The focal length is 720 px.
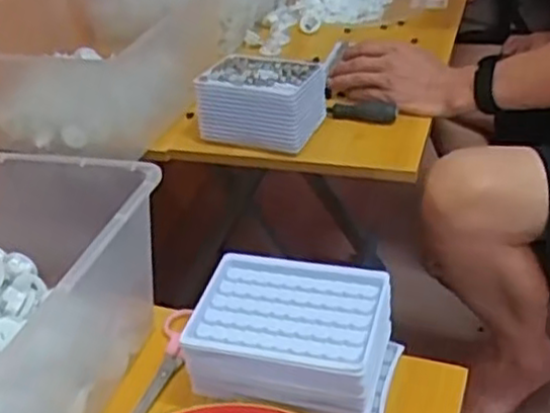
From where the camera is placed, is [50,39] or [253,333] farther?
[50,39]

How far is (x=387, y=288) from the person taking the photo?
1.750ft

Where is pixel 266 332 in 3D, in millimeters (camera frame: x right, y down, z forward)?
(-6, 87, 501)

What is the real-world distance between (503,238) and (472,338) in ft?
1.636

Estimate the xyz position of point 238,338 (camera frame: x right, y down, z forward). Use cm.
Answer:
(-2.5, 9.1, 49.8)

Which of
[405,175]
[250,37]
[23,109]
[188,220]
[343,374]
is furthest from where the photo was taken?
[188,220]

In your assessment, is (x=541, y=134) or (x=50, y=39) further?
(x=50, y=39)

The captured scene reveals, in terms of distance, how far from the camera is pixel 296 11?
1.100 metres

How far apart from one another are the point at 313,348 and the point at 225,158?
385 millimetres

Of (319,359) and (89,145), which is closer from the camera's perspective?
(319,359)

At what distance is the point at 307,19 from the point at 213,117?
337 millimetres

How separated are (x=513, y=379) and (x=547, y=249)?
11.98 inches

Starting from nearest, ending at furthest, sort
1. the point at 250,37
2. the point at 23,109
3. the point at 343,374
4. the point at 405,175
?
the point at 343,374 → the point at 405,175 → the point at 23,109 → the point at 250,37

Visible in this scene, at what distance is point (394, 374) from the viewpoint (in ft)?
1.798

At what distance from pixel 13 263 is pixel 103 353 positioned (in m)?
0.123

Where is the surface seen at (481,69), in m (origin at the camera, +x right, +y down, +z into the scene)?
(0.232, -0.154, 0.817)

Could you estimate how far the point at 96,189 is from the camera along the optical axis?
22.78 inches

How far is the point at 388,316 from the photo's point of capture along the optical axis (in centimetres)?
55.2

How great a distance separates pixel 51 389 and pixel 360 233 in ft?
2.829

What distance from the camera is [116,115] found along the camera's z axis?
87.9 cm

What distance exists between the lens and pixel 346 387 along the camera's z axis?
1.544 feet

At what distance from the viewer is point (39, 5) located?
1.042m

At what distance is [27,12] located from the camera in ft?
3.449
